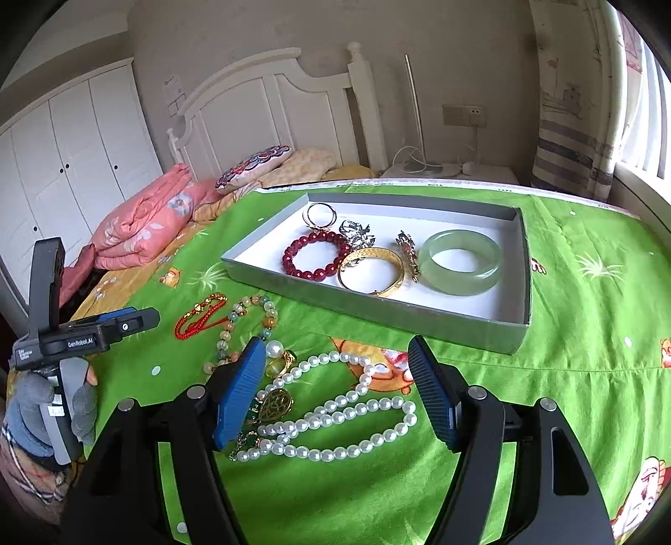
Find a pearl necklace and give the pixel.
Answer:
(336,413)

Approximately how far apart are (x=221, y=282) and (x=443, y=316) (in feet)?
0.81

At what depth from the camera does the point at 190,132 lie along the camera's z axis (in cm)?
132.6

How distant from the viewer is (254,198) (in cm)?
50.7

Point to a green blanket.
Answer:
[566,294]

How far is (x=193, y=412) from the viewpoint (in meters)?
0.06

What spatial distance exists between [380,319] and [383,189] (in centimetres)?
28.2

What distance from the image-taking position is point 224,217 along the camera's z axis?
0.46 metres

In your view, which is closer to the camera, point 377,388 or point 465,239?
point 377,388

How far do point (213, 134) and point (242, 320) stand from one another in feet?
5.05

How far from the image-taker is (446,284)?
7.55 inches

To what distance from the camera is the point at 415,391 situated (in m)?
0.14

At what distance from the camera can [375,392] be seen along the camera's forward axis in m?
0.15

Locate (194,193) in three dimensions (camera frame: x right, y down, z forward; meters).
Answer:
(-0.704, -0.412, 1.085)

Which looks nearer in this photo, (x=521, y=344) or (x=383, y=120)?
(x=521, y=344)

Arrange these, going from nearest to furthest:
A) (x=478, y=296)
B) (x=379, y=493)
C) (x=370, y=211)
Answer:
(x=379, y=493)
(x=478, y=296)
(x=370, y=211)

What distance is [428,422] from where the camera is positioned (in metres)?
0.12

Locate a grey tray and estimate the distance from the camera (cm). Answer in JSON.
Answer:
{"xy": [420, 323], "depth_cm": 16.4}

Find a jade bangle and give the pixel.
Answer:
[461,262]

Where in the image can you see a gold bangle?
[371, 271]

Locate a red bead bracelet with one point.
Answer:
[315,260]

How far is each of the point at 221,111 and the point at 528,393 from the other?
1.63m

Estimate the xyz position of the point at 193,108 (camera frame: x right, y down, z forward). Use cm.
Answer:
(-90.7, -106.1, 117.7)
